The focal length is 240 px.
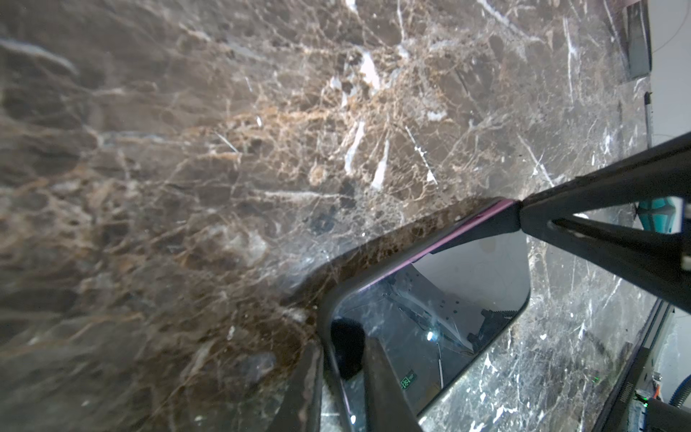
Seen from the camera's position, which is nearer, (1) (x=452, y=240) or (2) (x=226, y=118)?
(2) (x=226, y=118)

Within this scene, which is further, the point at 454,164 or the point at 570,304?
the point at 570,304

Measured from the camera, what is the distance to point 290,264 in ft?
0.31

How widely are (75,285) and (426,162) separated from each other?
0.459 feet

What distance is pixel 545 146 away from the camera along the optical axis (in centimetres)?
19.6

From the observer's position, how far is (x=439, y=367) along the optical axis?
0.12 meters

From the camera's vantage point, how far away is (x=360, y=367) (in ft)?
0.33

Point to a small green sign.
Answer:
(407, 382)

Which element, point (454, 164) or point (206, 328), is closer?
point (206, 328)

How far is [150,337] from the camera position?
71 mm

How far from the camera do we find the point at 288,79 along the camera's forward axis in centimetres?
9.3

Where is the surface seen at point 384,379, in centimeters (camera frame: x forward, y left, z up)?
(7.1, -1.2, -4.5)

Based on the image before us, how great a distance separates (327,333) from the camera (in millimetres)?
92

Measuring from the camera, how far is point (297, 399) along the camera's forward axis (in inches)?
2.53

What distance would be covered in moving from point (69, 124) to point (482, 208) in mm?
179

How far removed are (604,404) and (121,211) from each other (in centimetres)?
45.2

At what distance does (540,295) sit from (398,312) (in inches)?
6.29

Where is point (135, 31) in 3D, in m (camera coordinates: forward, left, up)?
(0.071, 0.060, 0.050)
